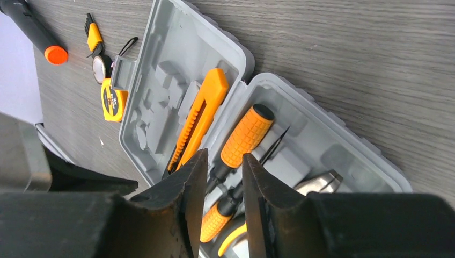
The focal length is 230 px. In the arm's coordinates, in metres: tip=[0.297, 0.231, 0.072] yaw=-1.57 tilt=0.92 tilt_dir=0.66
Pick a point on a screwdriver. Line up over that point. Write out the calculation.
Screwdriver: pixel (247, 135)
Going straight down, the gripper lands at: (255, 144)
Offset right in the picture ≈ -0.005 m
Offset up in the picture ≈ 0.007 m
Picture right, in the arm's axes = (cos(yaw), sin(yaw)) = (cos(-1.57), sin(-1.57)) = (0.001, -1.000)
Picture up, in the arm's axes = (-sin(yaw), cos(yaw)) = (1.000, 0.001)
Move = offset right × picture right + offset up × picture up = -0.005 × (0.001, -1.000) + 0.007 × (1.000, 0.001) = (0.007, 0.005) m
Goal = tip + move = (0.297, 0.231) + (0.007, 0.005) = (0.304, 0.236) m
Distance to move = √(0.007² + 0.005²) = 0.009 m
Lined up before the move (within 0.02 m)? 0.009 < 0.02, so yes
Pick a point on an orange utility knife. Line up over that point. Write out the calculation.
Orange utility knife: pixel (212, 92)
Going straight down, the gripper lands at: (255, 144)
Offset right in the picture ≈ -0.038 m
Offset up in the picture ≈ 0.038 m
Picture right, in the arm's axes = (cos(yaw), sin(yaw)) = (cos(-1.57), sin(-1.57)) = (0.001, -1.000)
Picture up, in the arm's axes = (-sin(yaw), cos(yaw)) = (1.000, 0.001)
Move = offset right × picture right + offset up × picture up = -0.038 × (0.001, -1.000) + 0.038 × (1.000, 0.001) = (0.038, 0.038) m
Goal = tip + move = (0.297, 0.231) + (0.038, 0.038) = (0.335, 0.269) m
Distance to move = √(0.038² + 0.038²) = 0.054 m
Lined up before the move (within 0.02 m)? 0.054 ≥ 0.02, so no
